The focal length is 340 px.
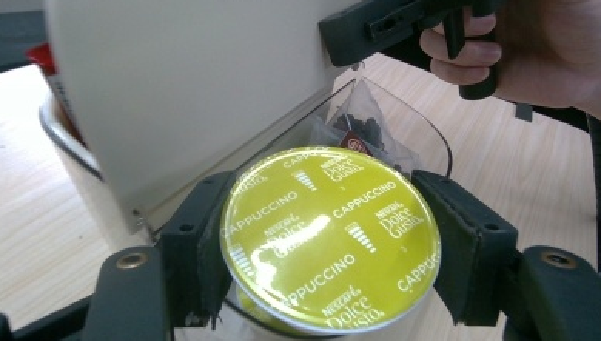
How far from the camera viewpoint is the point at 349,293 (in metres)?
0.069

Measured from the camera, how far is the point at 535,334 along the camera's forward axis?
6.2 centimetres

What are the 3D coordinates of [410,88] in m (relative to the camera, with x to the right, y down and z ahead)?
(0.151, -0.112, 0.465)

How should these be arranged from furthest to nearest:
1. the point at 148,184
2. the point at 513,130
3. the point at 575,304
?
the point at 513,130, the point at 148,184, the point at 575,304

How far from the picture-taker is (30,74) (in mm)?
383

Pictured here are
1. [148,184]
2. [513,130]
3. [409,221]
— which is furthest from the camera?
[513,130]

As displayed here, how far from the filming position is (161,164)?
107 millimetres

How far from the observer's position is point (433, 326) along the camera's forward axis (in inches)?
8.82

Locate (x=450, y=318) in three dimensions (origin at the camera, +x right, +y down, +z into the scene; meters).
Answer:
(0.103, 0.102, 0.230)

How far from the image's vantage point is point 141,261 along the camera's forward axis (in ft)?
0.209

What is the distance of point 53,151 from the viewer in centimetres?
29.8

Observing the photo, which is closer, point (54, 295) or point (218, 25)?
point (218, 25)

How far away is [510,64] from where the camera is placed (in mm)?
229

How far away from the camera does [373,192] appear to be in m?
0.087

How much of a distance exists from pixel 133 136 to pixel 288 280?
0.062 metres

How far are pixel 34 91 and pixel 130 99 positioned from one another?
0.373 metres

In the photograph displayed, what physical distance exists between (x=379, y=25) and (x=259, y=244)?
0.124m

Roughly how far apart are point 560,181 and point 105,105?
422mm

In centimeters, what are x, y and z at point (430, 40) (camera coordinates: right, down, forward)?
(8.3, -8.3, 21.6)

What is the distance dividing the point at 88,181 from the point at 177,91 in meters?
0.048

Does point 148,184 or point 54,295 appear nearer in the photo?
point 148,184

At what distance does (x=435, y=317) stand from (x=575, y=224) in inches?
7.41
